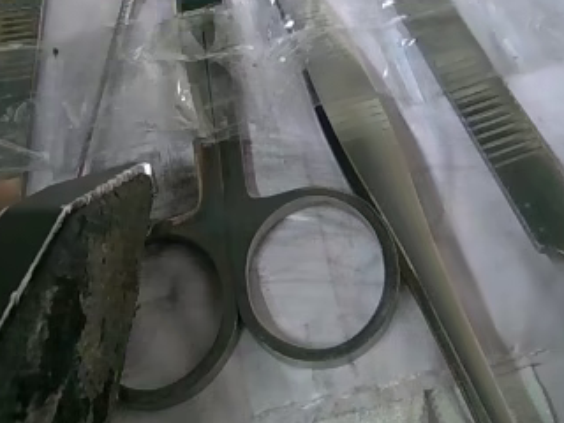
the spot at pixel column 467, row 230 z-depth: 10 cm
the spot at pixel column 522, row 360 z-depth: 9 cm
the spot at pixel column 517, row 81 z-depth: 11 cm
